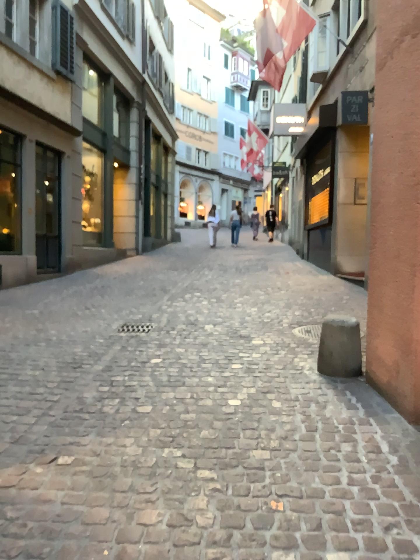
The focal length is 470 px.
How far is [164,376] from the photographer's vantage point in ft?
11.4

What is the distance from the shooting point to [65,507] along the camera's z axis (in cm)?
195

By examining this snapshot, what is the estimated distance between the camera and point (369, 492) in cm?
205

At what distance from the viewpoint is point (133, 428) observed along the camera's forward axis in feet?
8.67

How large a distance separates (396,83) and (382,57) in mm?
283

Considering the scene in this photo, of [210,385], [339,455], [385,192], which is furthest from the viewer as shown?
[210,385]

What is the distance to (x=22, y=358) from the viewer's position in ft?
12.5

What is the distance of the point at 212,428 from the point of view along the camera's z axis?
263 centimetres

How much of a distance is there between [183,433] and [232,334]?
6.92ft

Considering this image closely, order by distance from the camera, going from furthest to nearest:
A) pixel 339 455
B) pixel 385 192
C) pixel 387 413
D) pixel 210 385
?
pixel 210 385 > pixel 385 192 > pixel 387 413 > pixel 339 455

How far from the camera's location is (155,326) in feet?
16.3

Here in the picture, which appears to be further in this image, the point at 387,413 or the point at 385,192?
the point at 385,192

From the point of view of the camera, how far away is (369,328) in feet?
10.5

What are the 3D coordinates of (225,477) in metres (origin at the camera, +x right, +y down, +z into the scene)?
(0.07, 0.93, 2.16)

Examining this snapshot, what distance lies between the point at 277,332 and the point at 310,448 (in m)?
2.36

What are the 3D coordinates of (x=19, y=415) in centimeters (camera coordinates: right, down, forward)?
(-113, 85, 281)

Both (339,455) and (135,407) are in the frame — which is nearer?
(339,455)

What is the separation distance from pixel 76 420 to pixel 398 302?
207cm

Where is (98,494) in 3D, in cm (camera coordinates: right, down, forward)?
(-48, 95, 203)

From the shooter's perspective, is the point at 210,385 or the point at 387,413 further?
the point at 210,385

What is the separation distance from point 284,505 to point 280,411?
0.92 metres

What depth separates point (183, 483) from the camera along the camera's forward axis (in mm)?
2107

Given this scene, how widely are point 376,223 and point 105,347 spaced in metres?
2.49
